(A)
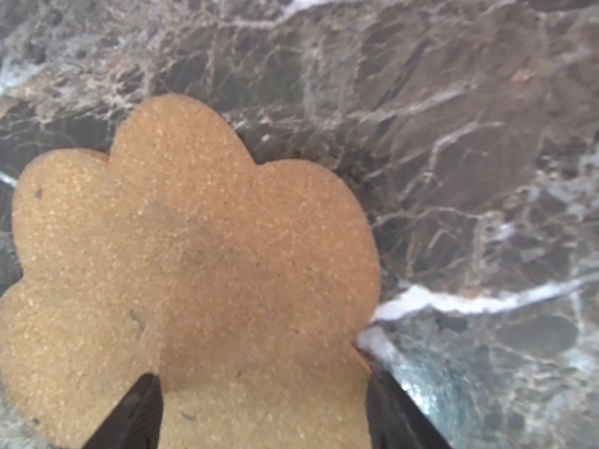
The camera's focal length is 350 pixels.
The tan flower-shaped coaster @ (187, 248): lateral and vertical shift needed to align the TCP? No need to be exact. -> 19 millimetres to the left; 30 millimetres up
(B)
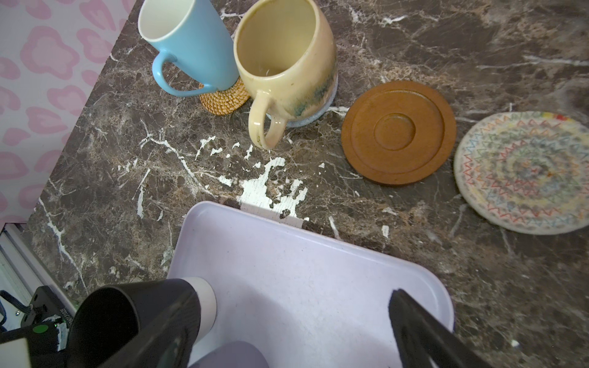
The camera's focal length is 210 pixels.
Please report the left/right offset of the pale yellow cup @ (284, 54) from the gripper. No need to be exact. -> 6 millimetres to the left
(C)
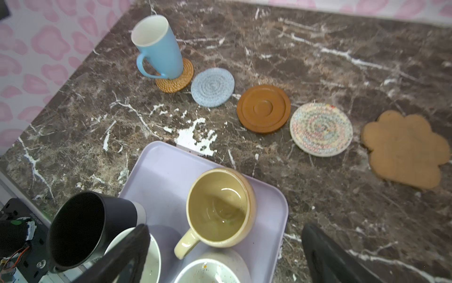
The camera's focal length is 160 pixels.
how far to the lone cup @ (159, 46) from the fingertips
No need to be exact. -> about 349 millimetres
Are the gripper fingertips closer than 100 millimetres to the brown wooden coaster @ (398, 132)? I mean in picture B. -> no
